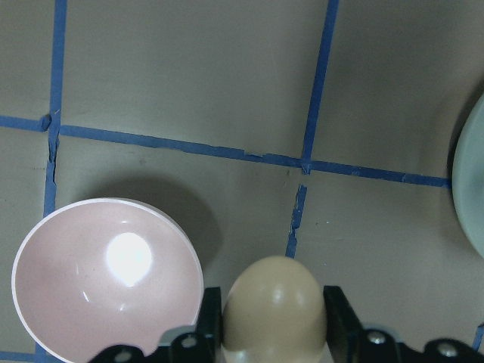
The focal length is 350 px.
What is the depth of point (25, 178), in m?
0.326
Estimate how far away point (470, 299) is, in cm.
39.1
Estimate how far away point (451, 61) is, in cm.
34.1
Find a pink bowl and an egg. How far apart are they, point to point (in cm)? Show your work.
Pink bowl: pixel (107, 275), depth ~ 34.1 cm
Egg: pixel (274, 310), depth ~ 13.2 cm
Difference across the image ~ 15.1 cm
Depth difference = 34.1 - 13.2 = 20.9 cm
Distance = sqrt(difference across the image**2 + depth difference**2) = sqrt(15.1**2 + 20.9**2) = 25.8 cm
